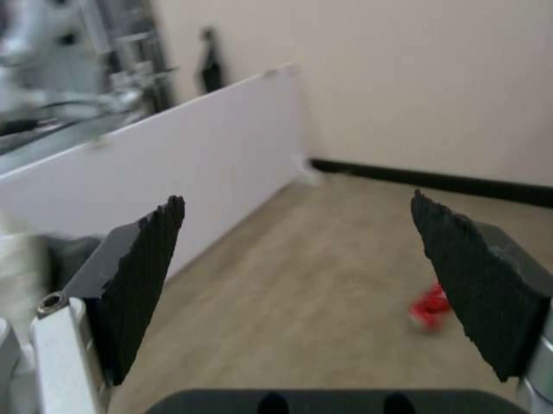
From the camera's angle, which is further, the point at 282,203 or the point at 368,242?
the point at 282,203

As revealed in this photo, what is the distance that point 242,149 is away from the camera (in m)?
1.113

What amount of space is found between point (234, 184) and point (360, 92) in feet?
1.895

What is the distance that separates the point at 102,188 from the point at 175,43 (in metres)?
1.411

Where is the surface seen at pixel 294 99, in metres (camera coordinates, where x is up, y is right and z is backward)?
(0.374, 0.077, -1.294)

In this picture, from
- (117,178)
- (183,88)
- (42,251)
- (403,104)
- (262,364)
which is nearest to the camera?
(42,251)

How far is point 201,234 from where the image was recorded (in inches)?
40.21

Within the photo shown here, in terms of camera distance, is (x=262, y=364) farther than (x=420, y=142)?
No

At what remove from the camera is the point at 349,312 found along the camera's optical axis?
0.718 metres

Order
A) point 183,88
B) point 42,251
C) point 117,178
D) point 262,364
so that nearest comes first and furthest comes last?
point 42,251 → point 262,364 → point 117,178 → point 183,88

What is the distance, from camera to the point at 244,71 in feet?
5.060

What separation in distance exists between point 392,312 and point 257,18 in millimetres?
1159

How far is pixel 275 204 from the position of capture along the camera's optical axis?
1231 millimetres

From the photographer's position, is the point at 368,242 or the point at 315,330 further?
the point at 368,242

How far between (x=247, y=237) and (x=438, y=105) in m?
0.760

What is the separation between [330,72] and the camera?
3.902 ft

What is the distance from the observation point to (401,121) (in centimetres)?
106.4

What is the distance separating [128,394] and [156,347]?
108 mm

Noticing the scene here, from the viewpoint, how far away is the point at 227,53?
158.2 cm

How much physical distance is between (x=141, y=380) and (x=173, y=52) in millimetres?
1774

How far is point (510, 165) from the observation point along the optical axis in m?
0.889

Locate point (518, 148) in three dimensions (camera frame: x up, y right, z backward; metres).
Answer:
(0.136, 0.737, -0.860)

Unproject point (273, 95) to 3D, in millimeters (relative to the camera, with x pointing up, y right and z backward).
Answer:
(359, -20, -1197)
